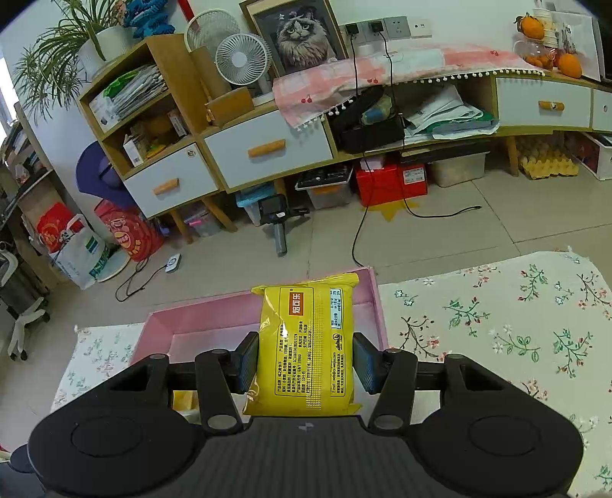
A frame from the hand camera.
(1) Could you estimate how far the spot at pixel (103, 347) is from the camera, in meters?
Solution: ~0.346 m
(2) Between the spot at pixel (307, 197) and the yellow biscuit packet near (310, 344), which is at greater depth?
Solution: the spot at pixel (307, 197)
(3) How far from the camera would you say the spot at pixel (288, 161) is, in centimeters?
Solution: ~82.0 cm
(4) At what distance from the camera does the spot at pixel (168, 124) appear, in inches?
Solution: ~34.1 in
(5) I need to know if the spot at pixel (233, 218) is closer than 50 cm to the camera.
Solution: nope
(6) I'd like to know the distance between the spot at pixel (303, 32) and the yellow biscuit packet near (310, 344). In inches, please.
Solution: ~40.1 in
